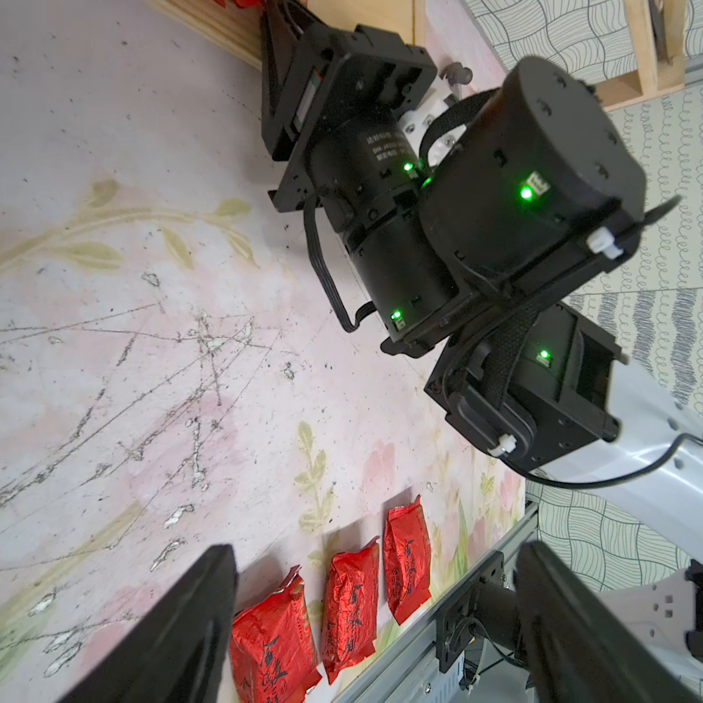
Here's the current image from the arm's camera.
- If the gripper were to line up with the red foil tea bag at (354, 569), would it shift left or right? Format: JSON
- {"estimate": "left"}
